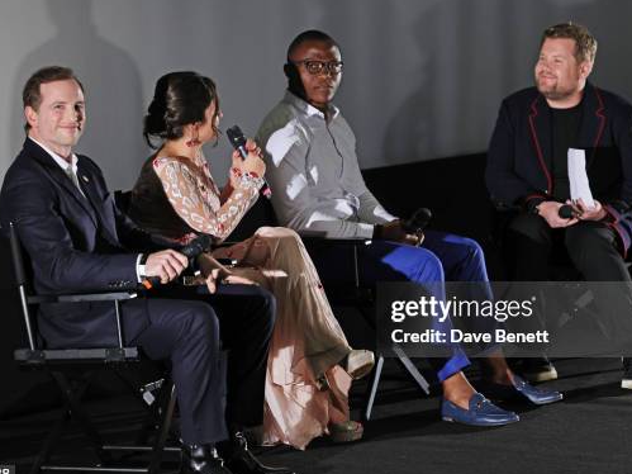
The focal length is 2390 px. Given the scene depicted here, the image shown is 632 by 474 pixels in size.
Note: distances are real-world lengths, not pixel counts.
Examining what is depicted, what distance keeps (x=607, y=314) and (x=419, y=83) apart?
228cm

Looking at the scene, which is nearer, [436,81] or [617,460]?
[617,460]

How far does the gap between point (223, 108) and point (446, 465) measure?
9.01 ft

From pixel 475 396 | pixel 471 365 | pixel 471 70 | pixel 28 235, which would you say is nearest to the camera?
pixel 28 235

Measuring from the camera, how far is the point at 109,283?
681 cm

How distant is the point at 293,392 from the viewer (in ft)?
25.9

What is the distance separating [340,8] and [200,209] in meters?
3.02

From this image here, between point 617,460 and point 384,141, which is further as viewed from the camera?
point 384,141

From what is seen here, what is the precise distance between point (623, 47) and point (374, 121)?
2.20 metres

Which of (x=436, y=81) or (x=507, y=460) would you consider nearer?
(x=507, y=460)

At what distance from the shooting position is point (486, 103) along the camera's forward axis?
11666 mm

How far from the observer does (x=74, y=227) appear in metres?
7.01

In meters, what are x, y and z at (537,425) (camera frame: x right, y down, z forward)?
(0.75, 0.64, 8.14)

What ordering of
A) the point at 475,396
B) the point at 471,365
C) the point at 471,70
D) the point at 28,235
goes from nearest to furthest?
1. the point at 28,235
2. the point at 475,396
3. the point at 471,365
4. the point at 471,70

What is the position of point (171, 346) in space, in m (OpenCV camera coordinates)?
(-0.41, 0.31, 6.87)

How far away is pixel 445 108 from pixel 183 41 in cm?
227

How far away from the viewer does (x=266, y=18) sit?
32.8 feet

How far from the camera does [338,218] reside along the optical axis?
341 inches

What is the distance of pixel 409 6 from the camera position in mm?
11022

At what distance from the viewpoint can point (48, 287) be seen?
6.91 metres

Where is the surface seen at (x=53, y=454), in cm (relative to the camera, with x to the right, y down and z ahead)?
(-87, 72, 792)

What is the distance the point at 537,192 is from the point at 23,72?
83.1 inches

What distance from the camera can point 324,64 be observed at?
8591mm
